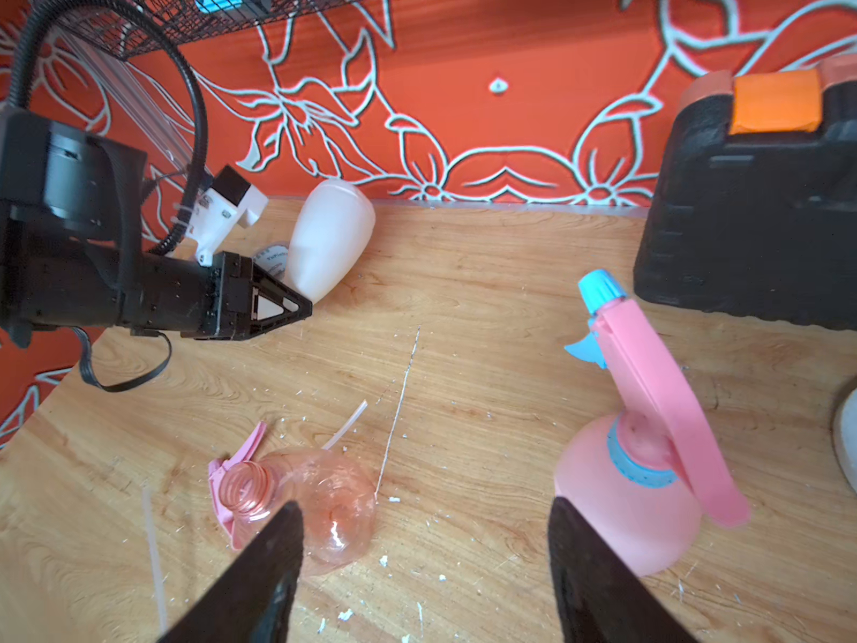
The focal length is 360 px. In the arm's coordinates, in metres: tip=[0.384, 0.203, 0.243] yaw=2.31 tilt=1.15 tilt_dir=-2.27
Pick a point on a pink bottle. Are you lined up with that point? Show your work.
Pink bottle: pixel (618, 502)
Spot straight below the gripper: (511, 583)
Offset right in the picture ≈ 0.067 m
Offset up in the picture ≈ 0.023 m
Picture right, in the arm's axes = (cos(yaw), sin(yaw)) = (cos(2.31), sin(2.31)) = (-0.674, 0.739)
Picture up, in the arm's axes = (-sin(yaw), cos(yaw)) = (-0.739, -0.674)
Move = offset right · picture right + offset up · picture up = 0.067 · (-0.674, 0.739) + 0.023 · (-0.739, -0.674) = (-0.062, 0.034) m
Goal = tip + move = (0.384, 0.203) + (-0.062, 0.034) = (0.322, 0.237) m
Distance to move = √((-0.062)² + 0.034²) = 0.071 m
Lined up (within 0.02 m)? 0.071 ≥ 0.02, so no
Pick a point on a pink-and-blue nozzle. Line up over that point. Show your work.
Pink-and-blue nozzle: pixel (643, 379)
Spot straight below the gripper: (511, 583)
Offset right in the picture ≈ 0.072 m
Offset up in the picture ≈ 0.044 m
Picture right, in the arm's axes = (cos(yaw), sin(yaw)) = (cos(2.31), sin(2.31)) = (-0.674, 0.739)
Picture up, in the arm's axes = (-sin(yaw), cos(yaw)) = (-0.739, -0.674)
Move = offset right · picture right + offset up · picture up = 0.072 · (-0.674, 0.739) + 0.044 · (-0.739, -0.674) = (-0.081, 0.024) m
Goal = tip + move = (0.384, 0.203) + (-0.081, 0.024) = (0.303, 0.227) m
Distance to move = √((-0.081)² + 0.024²) = 0.084 m
Lined up already (within 0.02 m)? 0.084 ≥ 0.02, so no
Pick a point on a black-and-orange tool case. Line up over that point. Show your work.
Black-and-orange tool case: pixel (814, 223)
Spot straight below the gripper: (511, 583)
Offset right in the picture ≈ 0.212 m
Offset up in the picture ≈ 0.154 m
Picture right, in the arm's axes = (cos(yaw), sin(yaw)) = (cos(2.31), sin(2.31)) = (-0.674, 0.739)
Picture up, in the arm's axes = (-sin(yaw), cos(yaw)) = (-0.739, -0.674)
Move = offset right · picture right + offset up · picture up = 0.212 · (-0.674, 0.739) + 0.154 · (-0.739, -0.674) = (-0.257, 0.053) m
Goal = tip + move = (0.384, 0.203) + (-0.257, 0.053) = (0.127, 0.256) m
Distance to move = √((-0.257)² + 0.053²) = 0.262 m
Lined up already (within 0.02 m)? 0.262 ≥ 0.02, so no
